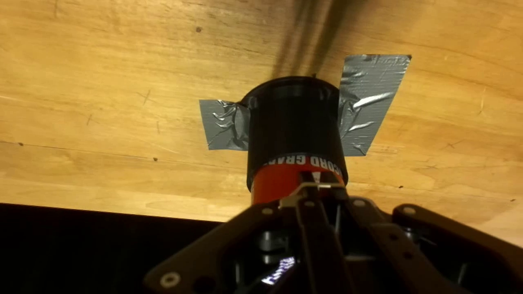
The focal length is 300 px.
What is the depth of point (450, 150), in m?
0.31
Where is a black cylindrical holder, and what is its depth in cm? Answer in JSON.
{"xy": [291, 103], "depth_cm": 23.1}
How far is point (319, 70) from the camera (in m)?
0.23
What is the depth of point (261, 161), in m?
0.22
